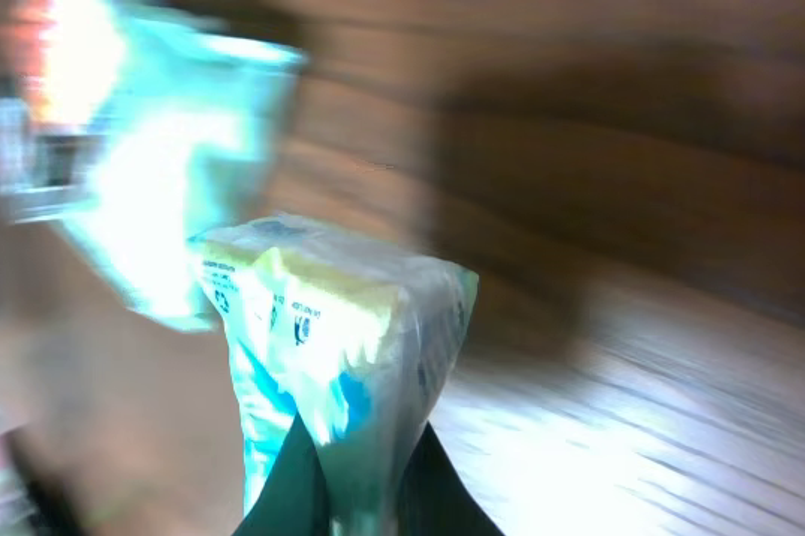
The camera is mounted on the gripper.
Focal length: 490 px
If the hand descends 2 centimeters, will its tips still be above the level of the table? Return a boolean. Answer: True
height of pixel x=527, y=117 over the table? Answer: 0.0 centimeters
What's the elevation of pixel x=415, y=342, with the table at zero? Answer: 5.1 centimeters
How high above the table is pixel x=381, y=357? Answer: 5.8 centimeters
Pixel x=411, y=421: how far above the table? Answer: 5.4 centimeters
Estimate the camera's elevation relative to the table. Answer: 10.9 centimeters
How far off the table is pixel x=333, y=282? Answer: 5.4 centimeters
